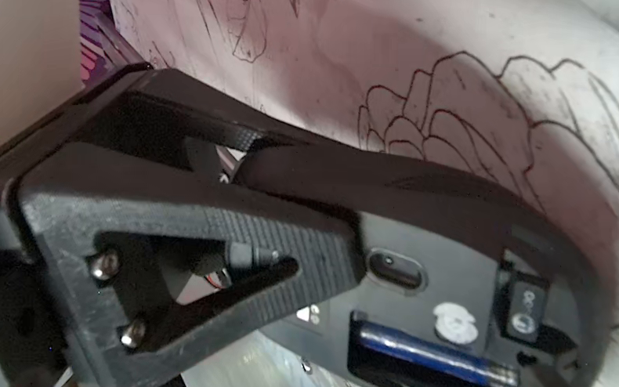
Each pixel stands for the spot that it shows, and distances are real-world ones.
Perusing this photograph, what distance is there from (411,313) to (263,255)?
3.8cm

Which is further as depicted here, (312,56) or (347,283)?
(312,56)

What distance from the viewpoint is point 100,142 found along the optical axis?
15.1 centimetres

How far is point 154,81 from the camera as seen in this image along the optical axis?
162 millimetres

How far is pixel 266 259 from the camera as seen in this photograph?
138 millimetres

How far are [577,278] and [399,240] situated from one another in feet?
0.124

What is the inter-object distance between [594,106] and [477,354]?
0.059 metres

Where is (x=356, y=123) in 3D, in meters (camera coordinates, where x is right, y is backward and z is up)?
(0.017, -0.193, 0.025)

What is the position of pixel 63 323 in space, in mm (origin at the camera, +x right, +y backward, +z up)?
(-67, -148, -32)

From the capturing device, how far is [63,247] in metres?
0.131

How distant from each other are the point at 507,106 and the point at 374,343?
65 millimetres

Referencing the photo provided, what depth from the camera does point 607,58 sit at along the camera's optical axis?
106mm

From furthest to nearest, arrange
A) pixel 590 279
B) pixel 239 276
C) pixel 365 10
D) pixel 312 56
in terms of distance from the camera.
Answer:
pixel 312 56, pixel 365 10, pixel 239 276, pixel 590 279

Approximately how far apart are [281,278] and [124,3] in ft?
1.294

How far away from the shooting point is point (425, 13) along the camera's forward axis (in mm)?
142

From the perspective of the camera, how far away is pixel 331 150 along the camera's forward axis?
140mm

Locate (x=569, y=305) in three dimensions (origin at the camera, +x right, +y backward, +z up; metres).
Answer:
(0.055, -0.120, -0.021)

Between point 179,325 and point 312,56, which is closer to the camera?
point 179,325

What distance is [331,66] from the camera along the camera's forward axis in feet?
0.634

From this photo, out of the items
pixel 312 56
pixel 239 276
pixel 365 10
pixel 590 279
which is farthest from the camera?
pixel 312 56

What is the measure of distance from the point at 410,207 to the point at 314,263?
2.6 centimetres

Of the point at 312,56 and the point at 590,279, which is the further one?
the point at 312,56

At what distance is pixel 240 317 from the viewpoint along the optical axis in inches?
5.52
